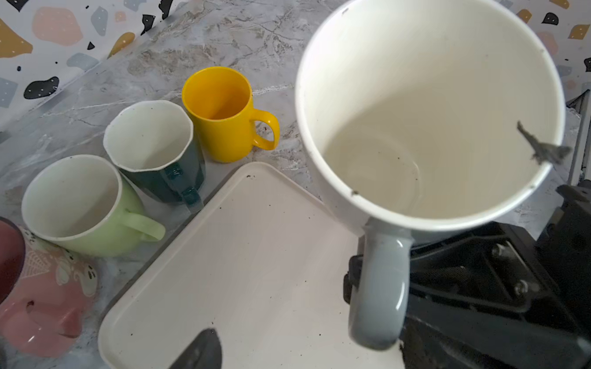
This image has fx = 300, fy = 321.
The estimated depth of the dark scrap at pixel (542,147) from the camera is 80 millimeters.
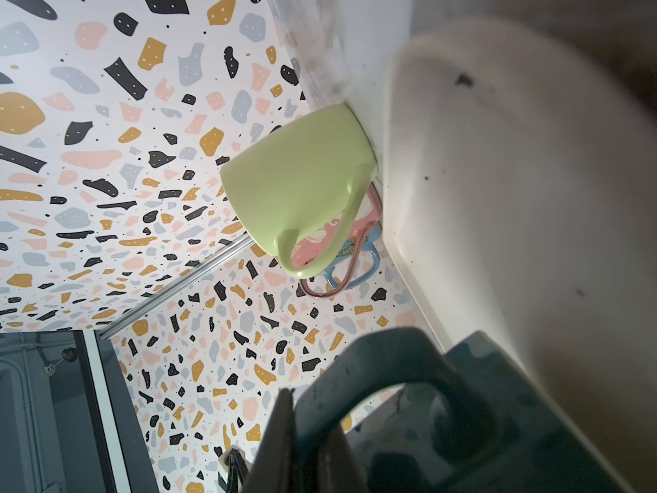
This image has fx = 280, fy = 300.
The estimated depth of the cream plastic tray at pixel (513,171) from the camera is 66 millimeters.
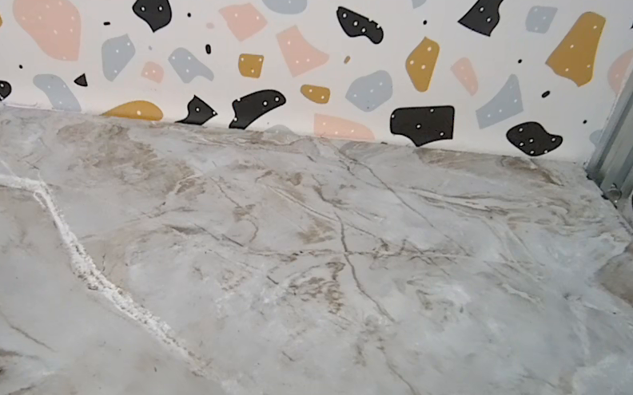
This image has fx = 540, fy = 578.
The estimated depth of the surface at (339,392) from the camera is 250 millimeters.
